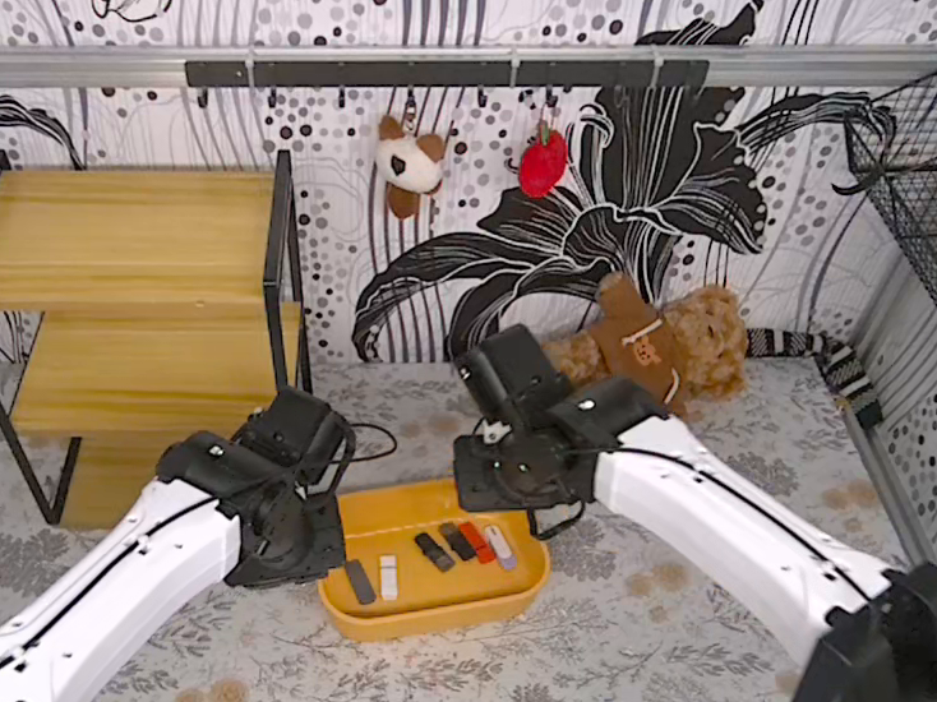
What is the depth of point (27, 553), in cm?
105.9
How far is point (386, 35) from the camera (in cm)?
94.2
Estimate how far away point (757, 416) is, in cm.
118.3
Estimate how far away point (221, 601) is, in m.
1.019
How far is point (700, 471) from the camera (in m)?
0.585
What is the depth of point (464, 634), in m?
0.990
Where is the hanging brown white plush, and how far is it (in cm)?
(412, 165), 96.1 cm
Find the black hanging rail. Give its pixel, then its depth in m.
(572, 74), 0.934 m
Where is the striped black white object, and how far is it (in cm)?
(761, 342), 122.3 cm
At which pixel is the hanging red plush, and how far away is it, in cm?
(540, 162), 96.1 cm
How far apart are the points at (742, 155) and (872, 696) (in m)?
0.744
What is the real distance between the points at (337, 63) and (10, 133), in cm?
37.0
